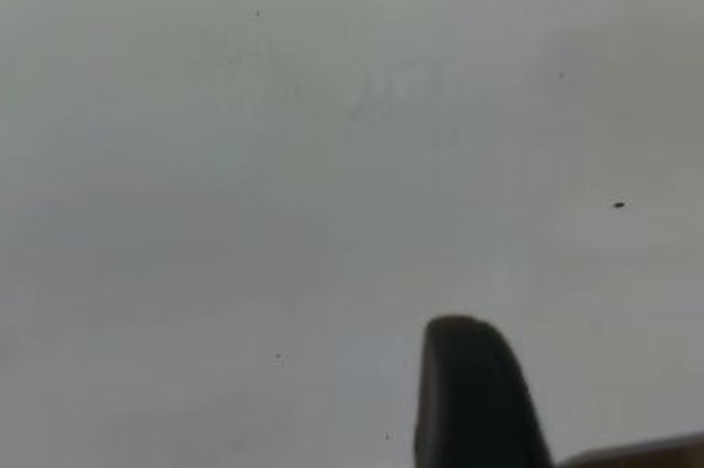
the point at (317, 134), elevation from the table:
0 centimetres
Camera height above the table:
43 centimetres
